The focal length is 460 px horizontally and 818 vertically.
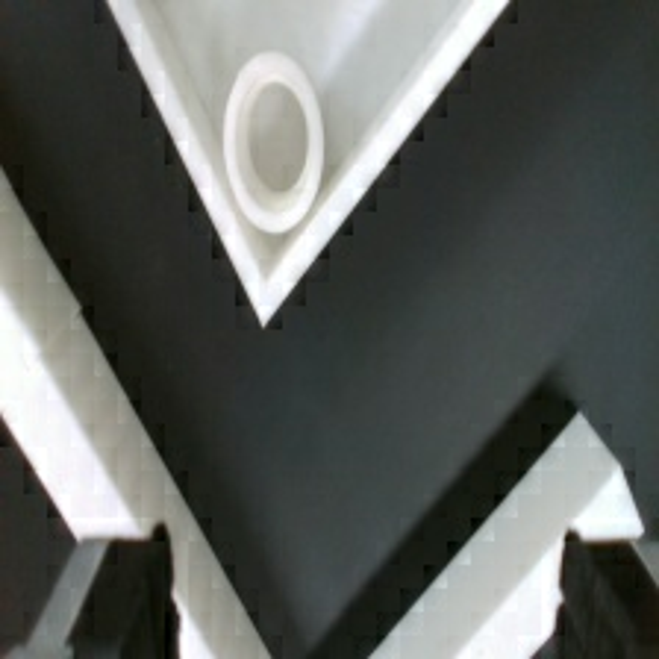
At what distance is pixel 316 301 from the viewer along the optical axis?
0.625ft

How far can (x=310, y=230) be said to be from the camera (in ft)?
0.511

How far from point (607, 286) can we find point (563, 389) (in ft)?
0.098

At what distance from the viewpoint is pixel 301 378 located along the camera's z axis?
0.195 meters

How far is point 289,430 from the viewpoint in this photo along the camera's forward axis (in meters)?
0.199

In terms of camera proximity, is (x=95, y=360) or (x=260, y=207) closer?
(x=260, y=207)

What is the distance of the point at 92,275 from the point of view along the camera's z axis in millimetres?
185

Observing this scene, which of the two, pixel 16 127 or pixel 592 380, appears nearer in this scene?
pixel 16 127

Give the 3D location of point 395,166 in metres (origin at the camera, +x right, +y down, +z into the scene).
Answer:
(0.024, -0.035, 0.183)

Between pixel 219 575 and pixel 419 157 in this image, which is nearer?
pixel 419 157

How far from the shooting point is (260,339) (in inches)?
7.56

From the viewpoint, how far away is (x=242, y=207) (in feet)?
0.507

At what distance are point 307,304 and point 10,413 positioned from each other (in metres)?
0.109

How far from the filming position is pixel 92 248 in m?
0.183

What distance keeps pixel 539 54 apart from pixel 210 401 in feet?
0.501

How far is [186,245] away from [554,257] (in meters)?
0.150

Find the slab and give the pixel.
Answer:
(354, 119)

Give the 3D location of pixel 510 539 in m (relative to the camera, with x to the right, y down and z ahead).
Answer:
(0.075, 0.052, 0.199)
